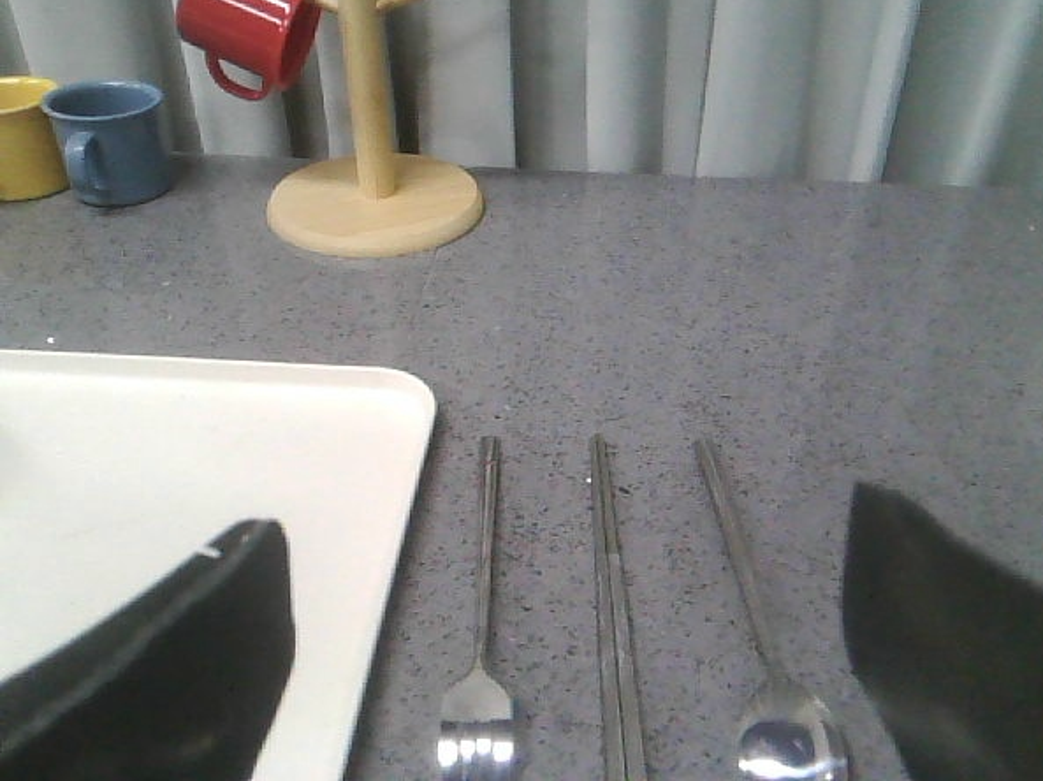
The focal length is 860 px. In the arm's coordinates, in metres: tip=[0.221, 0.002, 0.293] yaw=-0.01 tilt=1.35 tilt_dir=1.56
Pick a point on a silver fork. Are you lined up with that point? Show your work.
Silver fork: pixel (475, 737)
Where the gripper would land if it went straight down: below the picture
Offset right in the picture ≈ -0.034 m
Offset up in the picture ≈ 0.092 m
Picture right, in the arm's axes = (cos(yaw), sin(yaw)) = (cos(-0.01), sin(-0.01)) = (1.000, -0.010)
Picture up, in the arm's axes = (-sin(yaw), cos(yaw)) = (0.010, 1.000)
Move = offset right × picture right + offset up × picture up = -0.034 × (1.000, -0.010) + 0.092 × (0.010, 1.000) = (-0.033, 0.092) m
Target = tip + move = (0.221, 0.002) + (-0.033, 0.092) = (0.188, 0.094) m
Distance to move = √((-0.033)² + 0.092²) = 0.098 m
Lined up (within 0.02 m)? 0.098 ≥ 0.02, so no
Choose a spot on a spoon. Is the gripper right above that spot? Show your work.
Spoon: pixel (792, 741)
Where the gripper would land if it went straight down: below the picture
Offset right in the picture ≈ 0.073 m
Offset up in the picture ≈ 0.093 m
Picture right, in the arm's axes = (cos(yaw), sin(yaw)) = (cos(-0.01), sin(-0.01)) = (1.000, -0.010)
Picture up, in the arm's axes = (-sin(yaw), cos(yaw)) = (0.010, 1.000)
Move = offset right × picture right + offset up × picture up = 0.073 × (1.000, -0.010) + 0.093 × (0.010, 1.000) = (0.074, 0.092) m
Target = tip + move = (0.221, 0.002) + (0.074, 0.092) = (0.295, 0.094) m
Distance to move = √(0.074² + 0.092²) = 0.118 m
Lined up (within 0.02 m)? 0.118 ≥ 0.02, so no
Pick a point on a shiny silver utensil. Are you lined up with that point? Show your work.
Shiny silver utensil: pixel (623, 746)
Where the gripper would land if it went straight down: below the picture
Offset right in the picture ≈ 0.015 m
Offset up in the picture ≈ 0.089 m
Picture right, in the arm's axes = (cos(yaw), sin(yaw)) = (cos(-0.01), sin(-0.01)) = (1.000, -0.010)
Picture up, in the arm's axes = (-sin(yaw), cos(yaw)) = (0.010, 1.000)
Move = offset right × picture right + offset up × picture up = 0.015 × (1.000, -0.010) + 0.089 × (0.010, 1.000) = (0.016, 0.089) m
Target = tip + move = (0.221, 0.002) + (0.016, 0.089) = (0.237, 0.091) m
Distance to move = √(0.016² + 0.089²) = 0.090 m
Lined up (within 0.02 m)? 0.090 ≥ 0.02, so no
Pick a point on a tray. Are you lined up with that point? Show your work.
Tray: pixel (134, 456)
Where the gripper would land if it went straight down: below the picture
Offset right in the picture ≈ -0.198 m
Offset up in the picture ≈ 0.222 m
Picture right, in the arm's axes = (cos(yaw), sin(yaw)) = (cos(-0.01), sin(-0.01)) = (1.000, -0.010)
Picture up, in the arm's axes = (-sin(yaw), cos(yaw)) = (0.010, 1.000)
Move = offset right × picture right + offset up × picture up = -0.198 × (1.000, -0.010) + 0.222 × (0.010, 1.000) = (-0.196, 0.224) m
Target = tip + move = (0.221, 0.002) + (-0.196, 0.224) = (0.025, 0.226) m
Distance to move = √((-0.196)² + 0.224²) = 0.298 m
Lined up (within 0.02 m)? 0.298 ≥ 0.02, so no
